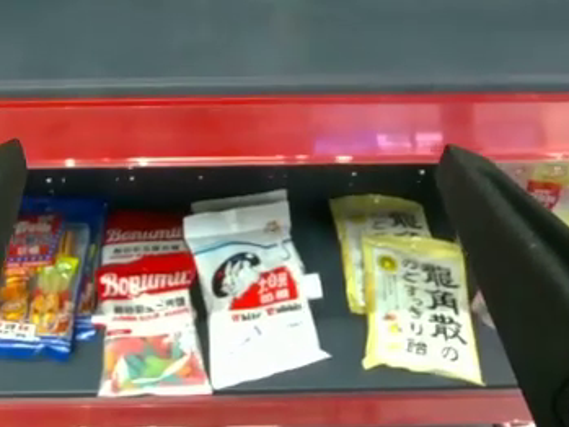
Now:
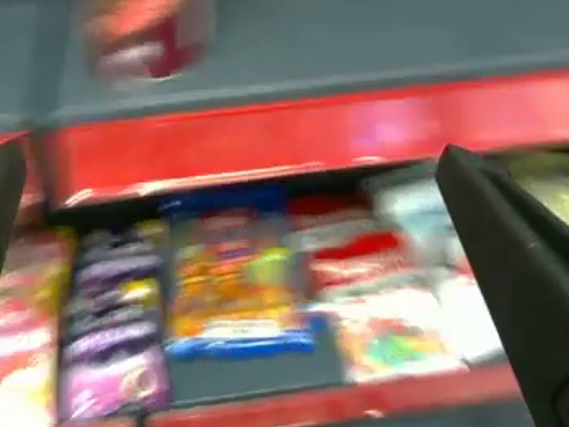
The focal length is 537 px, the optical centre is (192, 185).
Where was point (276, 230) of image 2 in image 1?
[74, 241]
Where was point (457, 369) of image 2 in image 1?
[207, 396]
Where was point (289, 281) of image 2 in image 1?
[69, 290]
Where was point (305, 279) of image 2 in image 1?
[93, 290]
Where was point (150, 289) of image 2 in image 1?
out of view
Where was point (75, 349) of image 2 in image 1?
out of view
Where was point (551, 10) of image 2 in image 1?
[123, 44]
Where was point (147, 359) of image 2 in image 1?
out of view
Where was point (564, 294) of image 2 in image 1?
on the gripper
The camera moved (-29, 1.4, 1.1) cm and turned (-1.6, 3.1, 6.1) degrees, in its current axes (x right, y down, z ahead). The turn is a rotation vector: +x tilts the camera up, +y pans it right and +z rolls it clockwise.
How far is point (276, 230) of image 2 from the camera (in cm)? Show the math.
Match in image 1: (74, 241)
Lens distortion: small
Without the rotation = (74, 241) rotated by (1.6, -3.1, -6.1) degrees = (50, 240)
Disparity in x = 50 − 276 = -226 px
Pixels from centre = 50 − 192 = -142 px
Depth = (focal length × move right − pixels from centre × move ahead) ÷ disparity = (537 × (-29) − (-142) × 1.1) ÷ (-226) = (-15573 − (-156.2)) ÷ (-226) = -15416.8 ÷ (-226) = 68.2 cm
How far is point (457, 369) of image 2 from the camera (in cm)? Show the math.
Match in image 1: (207, 396)
Lens distortion: small
Without the rotation = (207, 396) rotated by (1.6, -3.1, -6.1) degrees = (199, 377)
Disparity in x = 199 − 457 = -258 px
Pixels from centre = 199 − 192 = 7 px
Depth = (focal length × move right − pixels from centre × move ahead) ÷ disparity = (537 × (-29) − 7 × 1.1) ÷ (-258) = (-15573 − 7.7) ÷ (-258) = -15580.7 ÷ (-258) = 60.4 cm
